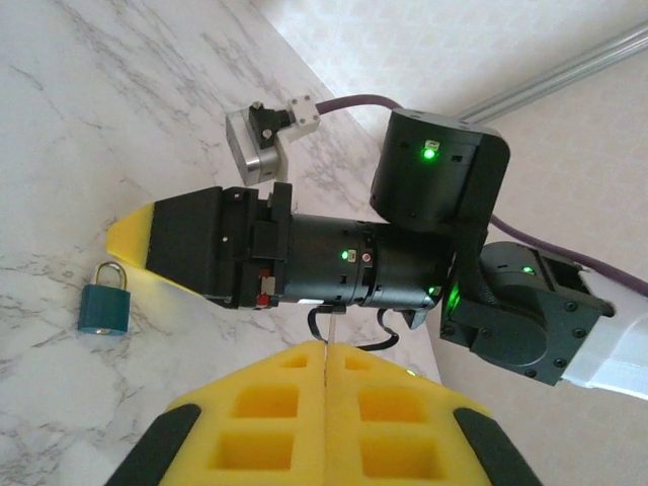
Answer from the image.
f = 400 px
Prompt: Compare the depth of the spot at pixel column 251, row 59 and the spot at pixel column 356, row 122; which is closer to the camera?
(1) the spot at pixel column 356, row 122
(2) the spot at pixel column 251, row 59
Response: (2) the spot at pixel column 251, row 59

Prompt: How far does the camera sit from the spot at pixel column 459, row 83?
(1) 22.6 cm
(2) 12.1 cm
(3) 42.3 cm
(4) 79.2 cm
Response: (4) 79.2 cm

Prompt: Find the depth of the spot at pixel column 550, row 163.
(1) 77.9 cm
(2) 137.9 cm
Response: (1) 77.9 cm

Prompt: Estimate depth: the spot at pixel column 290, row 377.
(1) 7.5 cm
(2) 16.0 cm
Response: (1) 7.5 cm

